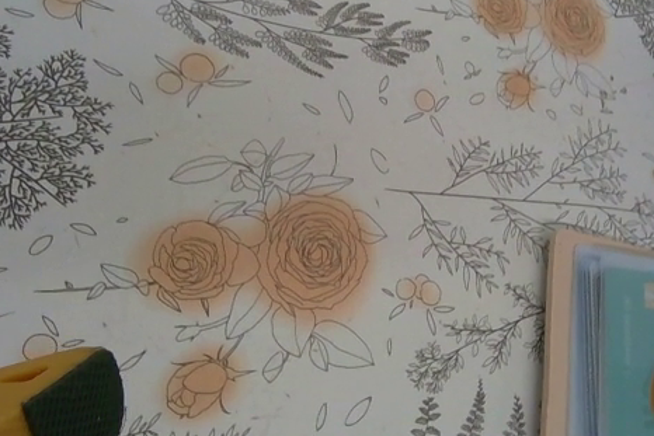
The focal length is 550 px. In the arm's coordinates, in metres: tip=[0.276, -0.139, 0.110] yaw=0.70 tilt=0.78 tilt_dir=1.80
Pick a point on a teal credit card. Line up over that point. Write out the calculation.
Teal credit card: at (639, 384)
Where the gripper would land: (262, 337)
Gap right in the picture ≈ 0.157 m
Gap up in the picture ≈ -0.025 m
Picture right, in the arm's axes = (cos(yaw), sin(yaw)) = (cos(0.70), sin(0.70)) = (0.765, 0.644)
Picture up, in the arm's axes = (-sin(yaw), cos(yaw)) = (-0.644, 0.765)
Move = gap right * picture right + gap up * picture up = 0.157 * (0.765, 0.644) + (-0.025) * (-0.644, 0.765) = (0.136, 0.082) m
Target = tip + move = (0.276, -0.139) + (0.136, 0.082) = (0.412, -0.057) m
Distance to move = sqrt(0.136^2 + 0.082^2) = 0.159 m
Already lined up (within 0.02 m)? 0.159 >= 0.02, so no
